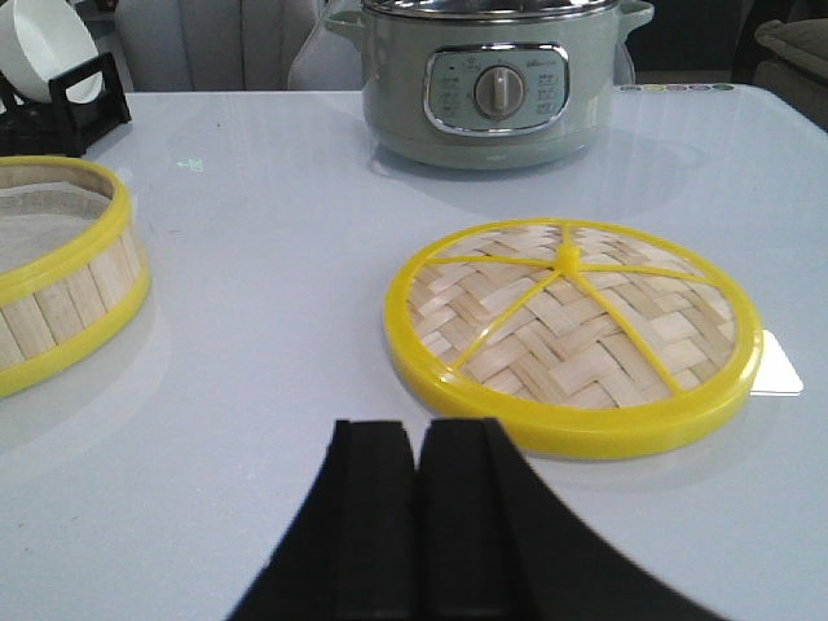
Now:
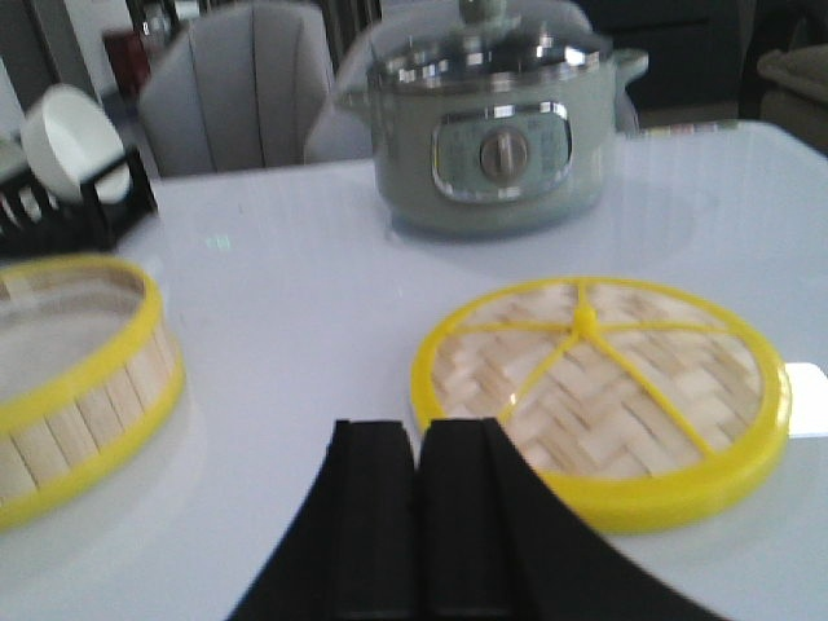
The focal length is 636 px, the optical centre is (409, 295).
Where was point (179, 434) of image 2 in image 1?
[142, 341]
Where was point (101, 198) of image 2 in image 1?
[71, 100]
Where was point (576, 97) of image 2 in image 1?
[578, 39]
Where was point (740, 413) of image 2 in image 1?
[712, 357]
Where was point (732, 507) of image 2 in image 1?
[695, 447]
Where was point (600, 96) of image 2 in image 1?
[603, 36]
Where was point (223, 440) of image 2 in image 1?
[188, 350]
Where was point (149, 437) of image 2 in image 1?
[111, 342]
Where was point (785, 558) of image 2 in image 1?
[743, 497]
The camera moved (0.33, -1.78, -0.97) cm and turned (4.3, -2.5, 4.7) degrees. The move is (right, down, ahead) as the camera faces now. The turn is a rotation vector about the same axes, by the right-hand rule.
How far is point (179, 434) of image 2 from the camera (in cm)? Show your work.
Match in image 1: (142, 341)
Lens distortion: small
Without the rotation = (142, 341) rotated by (-4.3, 2.5, -4.7) degrees = (178, 409)
Parallax in y = 409 − 434 = -25 px
Pixels from centre = 409 − 295 = 114 px
Depth = (focal length × move down − pixels from centre × move ahead) ÷ parallax = (636 × (-1.78) − 114 × (-0.97)) ÷ (-25) = (-1132.08 − (-110.58)) ÷ (-25) = -1021.5 ÷ (-25) = 40.9 cm
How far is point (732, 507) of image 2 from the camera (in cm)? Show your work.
Match in image 1: (695, 447)
Lens distortion: small
Without the rotation = (695, 447) rotated by (-4.3, 2.5, -4.7) degrees = (749, 476)
Parallax in y = 476 − 507 = -31 px
Pixels from centre = 476 − 295 = 181 px
Depth = (focal length × move down − pixels from centre × move ahead) ÷ parallax = (636 × (-1.78) − 181 × (-0.97)) ÷ (-31) = (-1132.08 − (-175.57)) ÷ (-31) = -956.51 ÷ (-31) = 30.9 cm
